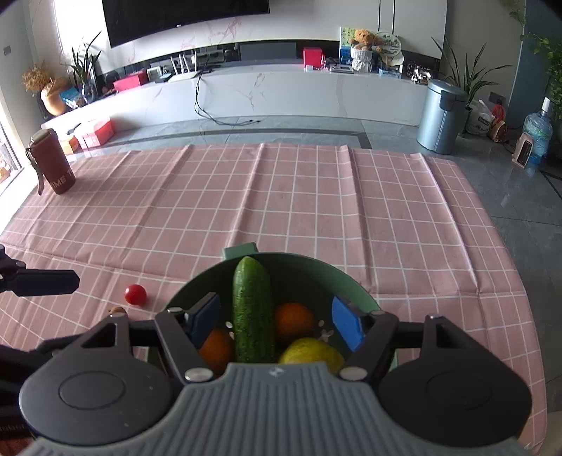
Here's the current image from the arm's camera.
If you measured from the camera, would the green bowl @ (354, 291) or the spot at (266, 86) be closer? the green bowl @ (354, 291)
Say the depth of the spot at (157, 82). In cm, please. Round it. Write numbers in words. one hundred fifty-two centimetres
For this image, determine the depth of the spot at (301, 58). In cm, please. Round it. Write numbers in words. one hundred fifty-six centimetres
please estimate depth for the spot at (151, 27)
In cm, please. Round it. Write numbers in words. one hundred twenty-three centimetres
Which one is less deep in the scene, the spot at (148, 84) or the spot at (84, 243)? the spot at (84, 243)
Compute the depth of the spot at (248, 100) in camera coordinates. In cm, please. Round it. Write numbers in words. one hundred fifty-four centimetres
